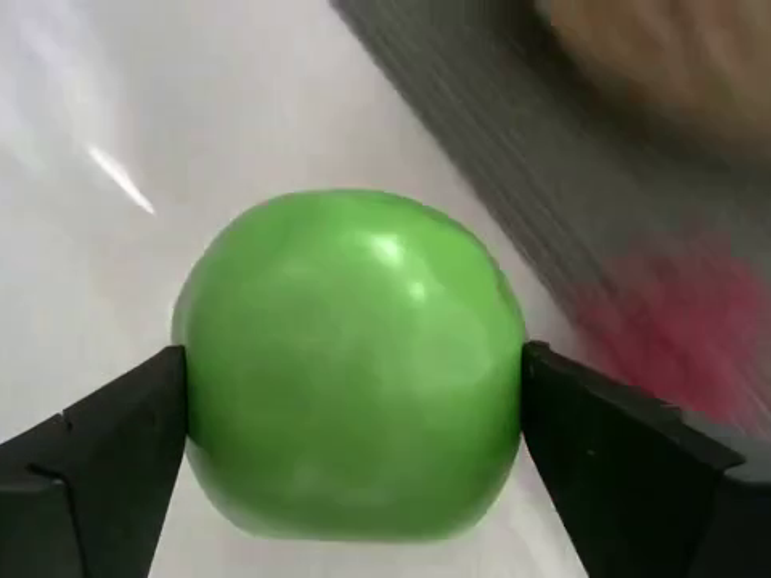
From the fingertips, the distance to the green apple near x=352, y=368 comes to 0.022 meters.
